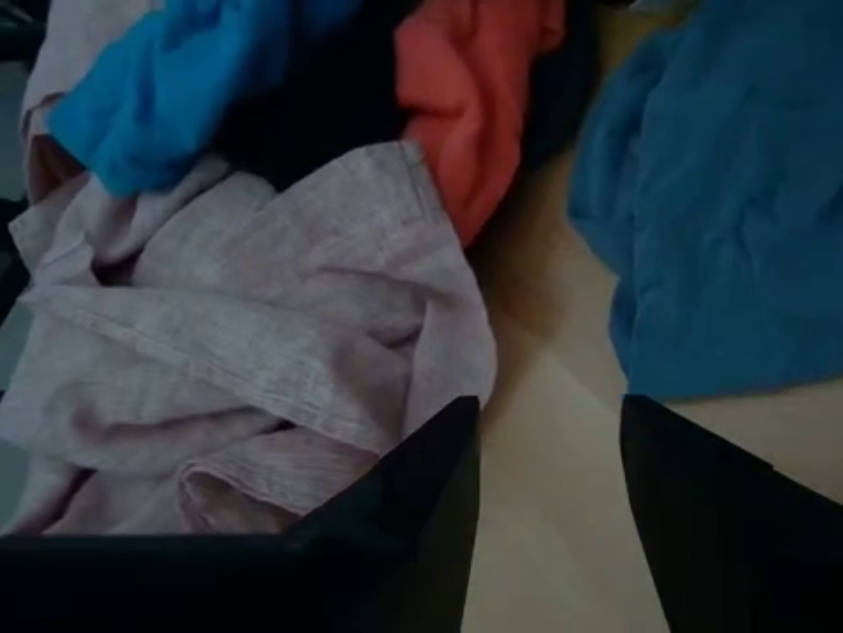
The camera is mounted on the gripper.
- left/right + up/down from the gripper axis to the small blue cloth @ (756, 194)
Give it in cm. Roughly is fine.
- 6 cm to the right, then 3 cm up
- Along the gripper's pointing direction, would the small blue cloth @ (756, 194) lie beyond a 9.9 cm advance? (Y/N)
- N
